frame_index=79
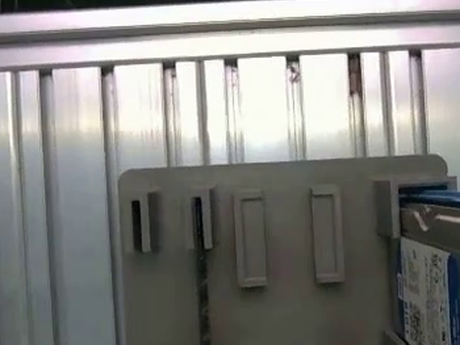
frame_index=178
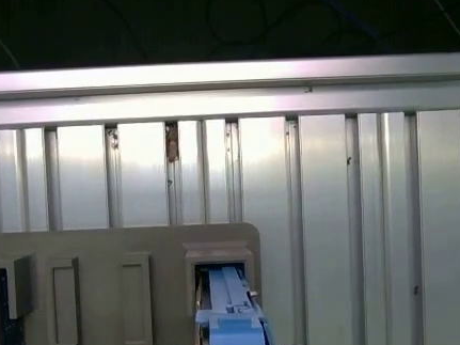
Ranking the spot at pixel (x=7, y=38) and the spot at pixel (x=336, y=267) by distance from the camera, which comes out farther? The spot at pixel (x=7, y=38) is deeper.
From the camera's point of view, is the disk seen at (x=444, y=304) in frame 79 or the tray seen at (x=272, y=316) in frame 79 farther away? The tray lies farther out.
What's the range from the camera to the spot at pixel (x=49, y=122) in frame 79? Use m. The spot at pixel (x=49, y=122) in frame 79 sits about 0.344 m away.
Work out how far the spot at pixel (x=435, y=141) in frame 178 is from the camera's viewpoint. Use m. About 0.291 m from the camera.
